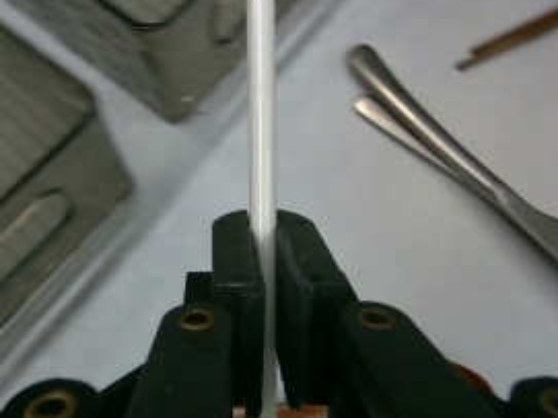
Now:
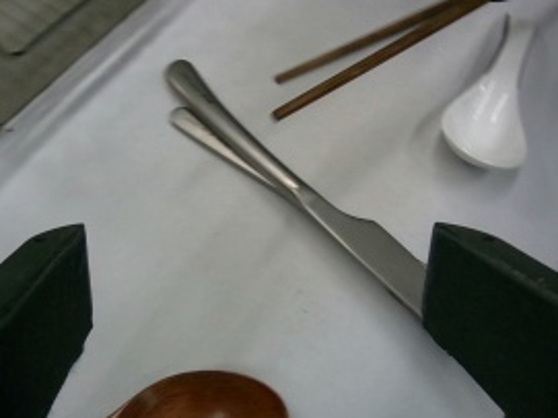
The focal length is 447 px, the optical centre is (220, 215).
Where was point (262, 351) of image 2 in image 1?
[455, 339]
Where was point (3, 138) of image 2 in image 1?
[193, 121]
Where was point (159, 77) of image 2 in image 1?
[340, 60]
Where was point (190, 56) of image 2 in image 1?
[369, 39]
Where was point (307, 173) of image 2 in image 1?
[500, 171]
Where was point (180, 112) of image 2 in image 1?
[364, 99]
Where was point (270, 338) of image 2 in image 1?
[463, 328]
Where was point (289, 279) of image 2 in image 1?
[479, 272]
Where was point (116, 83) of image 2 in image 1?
[296, 66]
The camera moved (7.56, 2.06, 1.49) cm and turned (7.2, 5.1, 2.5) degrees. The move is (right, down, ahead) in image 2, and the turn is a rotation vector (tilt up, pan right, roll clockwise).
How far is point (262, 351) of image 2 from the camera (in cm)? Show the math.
Same point in image 1: (455, 339)
Lens distortion: small
Corrected for the turn = (455, 339) rotated by (-7.2, -5.1, -2.5) degrees = (421, 385)
Disparity in x = 421 - 262 = 159 px
Pixels from centre = 421 - 220 = 201 px
Depth = (focal length * move right - pixels from centre * move ahead) / disparity = (447 * 7.56 - 201 * 1.49) / 159 = (3379.32 - 299.49) / 159 = 3079.83 / 159 = 19.4 cm
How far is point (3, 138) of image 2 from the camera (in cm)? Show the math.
Same point in image 1: (193, 121)
Lens distortion: small
Corrected for the turn = (193, 121) rotated by (-7.2, -5.1, -2.5) degrees = (151, 180)
Disparity in x = 151 - 3 = 148 px
Pixels from centre = 151 - 220 = -69 px
Depth = (focal length * move right - pixels from centre * move ahead) / disparity = (447 * 7.56 - (-69) * 1.49) / 148 = (3379.32 - (-102.81)) / 148 = 3482.13 / 148 = 23.5 cm
